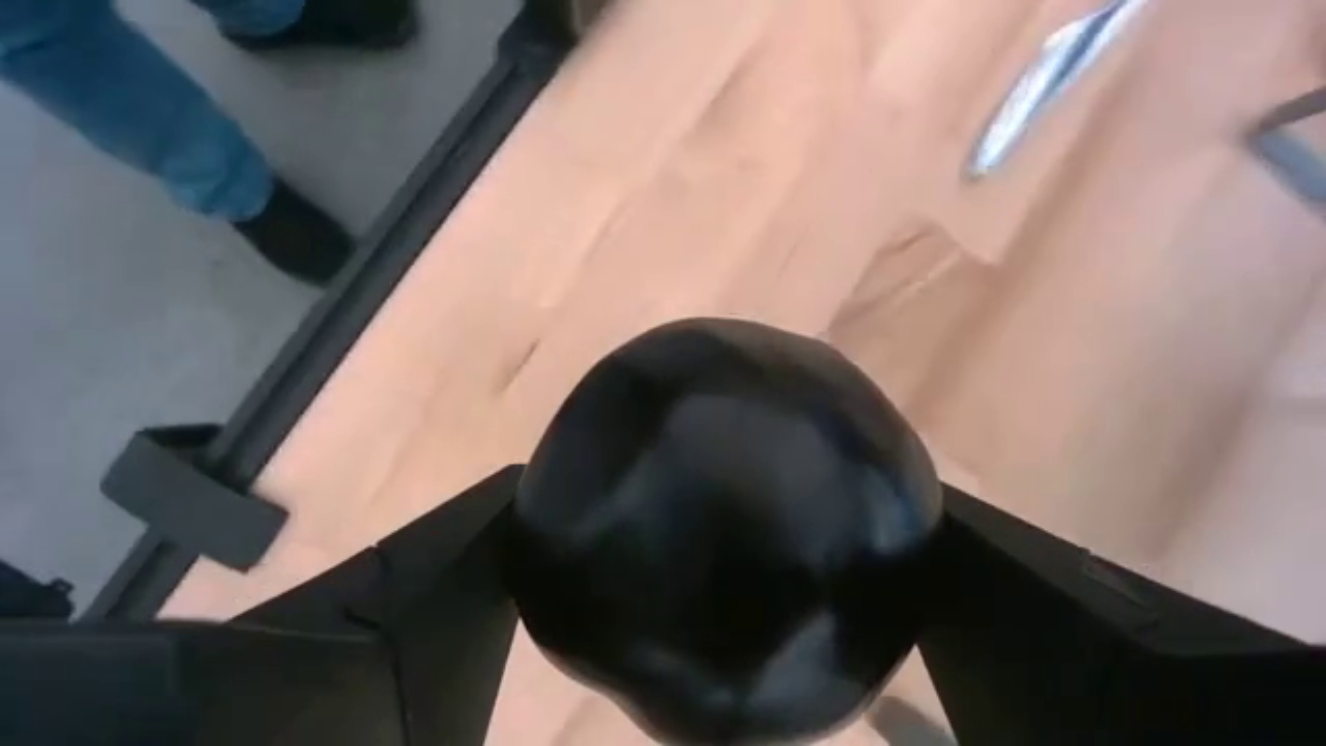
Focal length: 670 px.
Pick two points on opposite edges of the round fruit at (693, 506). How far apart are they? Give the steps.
Actual size ≈ 5.2 cm
Opposite edges: (561, 409), (901, 660)
Size in pixels = √((901 − 561)² + (660 − 409)²) = 423 px
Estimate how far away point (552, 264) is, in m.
0.264
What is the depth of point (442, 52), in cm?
104.6
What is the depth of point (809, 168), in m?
0.278
